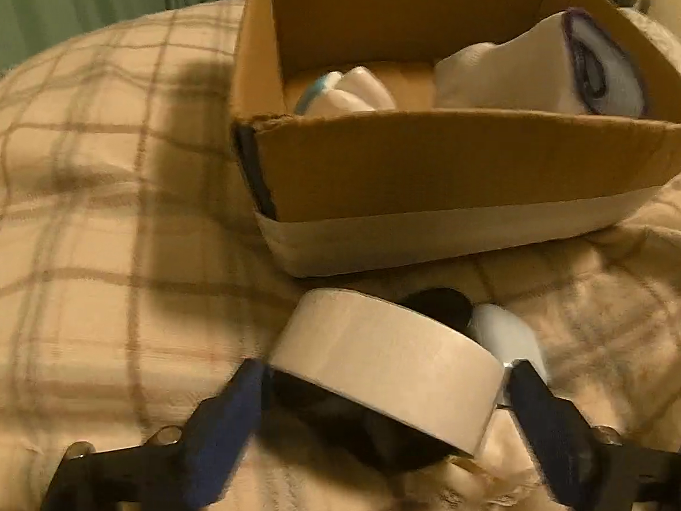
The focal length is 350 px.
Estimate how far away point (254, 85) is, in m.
0.10
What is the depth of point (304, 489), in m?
0.10
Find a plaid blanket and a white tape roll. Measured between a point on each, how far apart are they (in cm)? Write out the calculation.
Plaid blanket: at (109, 279), depth ~ 10.7 cm
White tape roll: at (375, 352), depth ~ 9.4 cm
Offset in the image plane ~ 10.6 cm
Depth offset = 10.7 - 9.4 = 1.3 cm
Straight-line distance = sqrt(offset in the image plane**2 + depth offset**2) = sqrt(10.6**2 + 1.3**2) = 10.7 cm
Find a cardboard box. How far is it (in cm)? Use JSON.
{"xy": [416, 183], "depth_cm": 10.3}
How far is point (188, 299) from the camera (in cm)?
12.3
